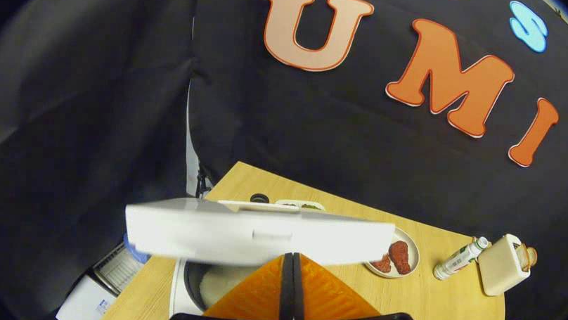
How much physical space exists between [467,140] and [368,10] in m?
0.522

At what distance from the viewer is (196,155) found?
3.630 ft

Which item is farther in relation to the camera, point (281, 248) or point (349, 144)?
point (349, 144)

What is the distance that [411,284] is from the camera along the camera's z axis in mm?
443

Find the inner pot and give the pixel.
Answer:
(216,280)

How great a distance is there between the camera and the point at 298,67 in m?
0.640

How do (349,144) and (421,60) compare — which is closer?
(421,60)

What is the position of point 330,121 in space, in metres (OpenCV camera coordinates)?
(0.146, -0.140, 0.692)

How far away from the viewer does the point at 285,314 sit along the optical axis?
0.266 ft

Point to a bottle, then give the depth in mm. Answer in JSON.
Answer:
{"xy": [460, 257], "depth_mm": 407}

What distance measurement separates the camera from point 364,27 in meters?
0.493

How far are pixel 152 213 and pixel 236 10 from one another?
2.529ft

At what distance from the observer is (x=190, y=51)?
0.755 metres

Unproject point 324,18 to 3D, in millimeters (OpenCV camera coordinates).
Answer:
(113, -464, 520)

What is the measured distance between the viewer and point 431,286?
443mm

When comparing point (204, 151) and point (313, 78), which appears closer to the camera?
point (313, 78)

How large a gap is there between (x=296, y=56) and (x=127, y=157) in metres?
0.701

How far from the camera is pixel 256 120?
0.820m

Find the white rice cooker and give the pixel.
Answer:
(186, 287)

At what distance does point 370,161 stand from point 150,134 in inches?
32.13
